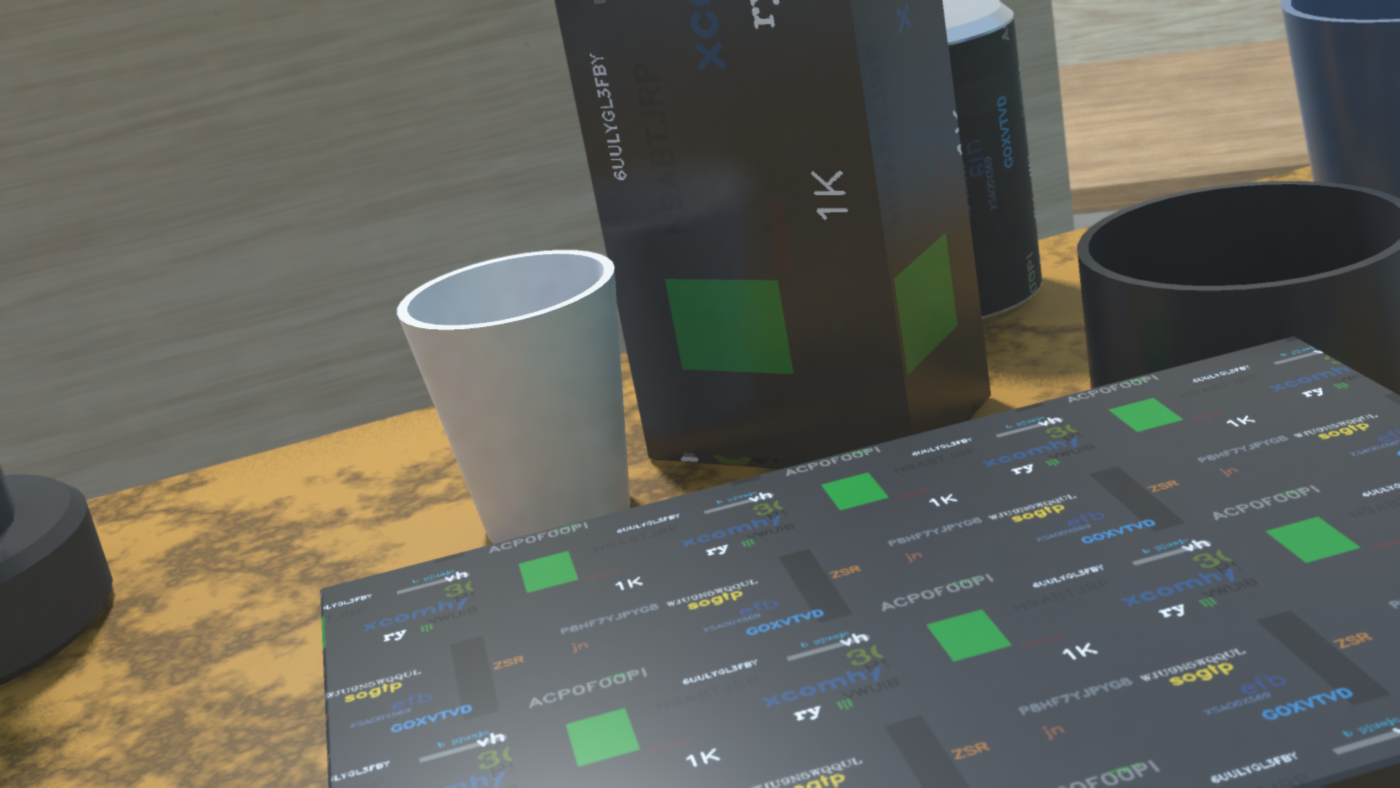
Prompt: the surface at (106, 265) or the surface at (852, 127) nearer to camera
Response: For the surface at (106, 265) versus the surface at (852, 127), closer to the camera is the surface at (852, 127).

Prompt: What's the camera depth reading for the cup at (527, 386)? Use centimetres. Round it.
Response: In this image, the depth of the cup at (527, 386) is roughly 50 centimetres.

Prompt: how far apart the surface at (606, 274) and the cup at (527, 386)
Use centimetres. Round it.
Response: The estimated distance from the cup at (527, 386) to the surface at (606, 274) is 4 centimetres.

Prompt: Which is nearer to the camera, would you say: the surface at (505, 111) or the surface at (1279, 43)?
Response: Between the surface at (1279, 43) and the surface at (505, 111), the nearer to the camera turns out to be the surface at (505, 111).

